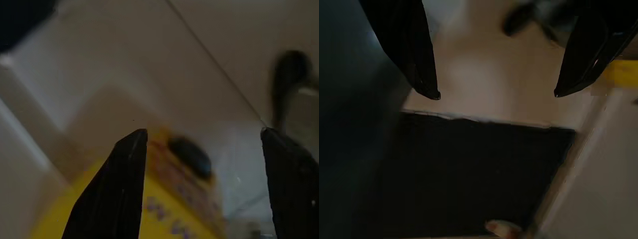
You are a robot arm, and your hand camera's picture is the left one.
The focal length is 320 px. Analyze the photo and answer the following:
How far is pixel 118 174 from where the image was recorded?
85 mm

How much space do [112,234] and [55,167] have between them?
54.9cm

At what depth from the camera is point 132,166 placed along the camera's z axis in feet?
0.295

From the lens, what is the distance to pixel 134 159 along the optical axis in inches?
3.68

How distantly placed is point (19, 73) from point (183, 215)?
41.5 centimetres

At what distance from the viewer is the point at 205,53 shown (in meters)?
0.587

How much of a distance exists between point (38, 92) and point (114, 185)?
1.858ft

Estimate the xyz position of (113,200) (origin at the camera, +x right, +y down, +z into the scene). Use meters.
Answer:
(-0.011, 0.020, 0.078)

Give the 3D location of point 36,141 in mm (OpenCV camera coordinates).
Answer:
(-217, 39, 579)

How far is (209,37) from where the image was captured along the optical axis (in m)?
0.580

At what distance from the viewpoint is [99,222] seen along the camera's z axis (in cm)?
7.3

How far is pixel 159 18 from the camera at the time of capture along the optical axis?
580 millimetres

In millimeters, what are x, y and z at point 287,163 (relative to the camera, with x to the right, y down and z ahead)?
(36, 12, 88)

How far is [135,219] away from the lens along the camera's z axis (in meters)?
0.091

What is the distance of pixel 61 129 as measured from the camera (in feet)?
1.980

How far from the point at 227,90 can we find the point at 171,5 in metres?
0.190
